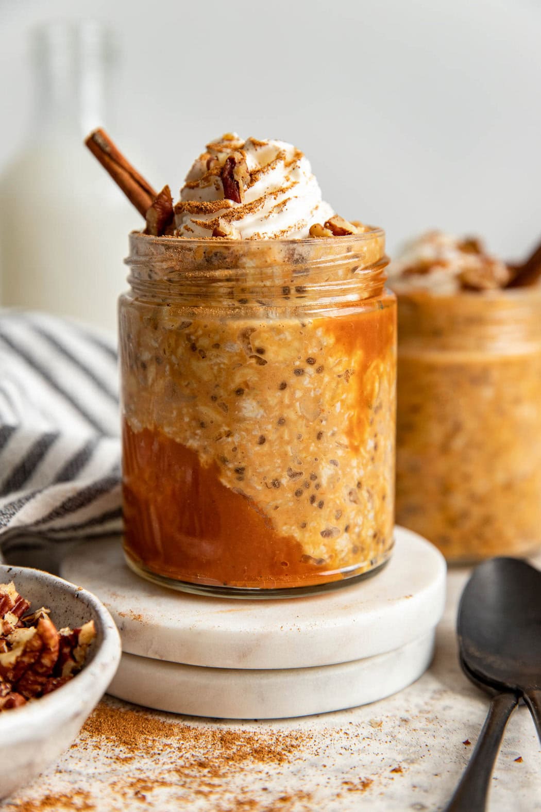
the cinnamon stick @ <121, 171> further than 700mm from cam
Nope
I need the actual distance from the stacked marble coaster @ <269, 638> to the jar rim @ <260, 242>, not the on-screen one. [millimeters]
Just about 101mm.
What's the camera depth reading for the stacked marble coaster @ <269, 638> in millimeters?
Somewhere near 349mm.
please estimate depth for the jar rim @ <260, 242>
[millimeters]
I'd estimate 340mm.
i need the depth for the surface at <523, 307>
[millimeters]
Close to 465mm.
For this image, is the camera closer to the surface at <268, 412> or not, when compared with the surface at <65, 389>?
Yep
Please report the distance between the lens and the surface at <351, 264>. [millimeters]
Close to 354mm.
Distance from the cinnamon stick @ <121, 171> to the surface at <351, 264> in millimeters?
~77mm
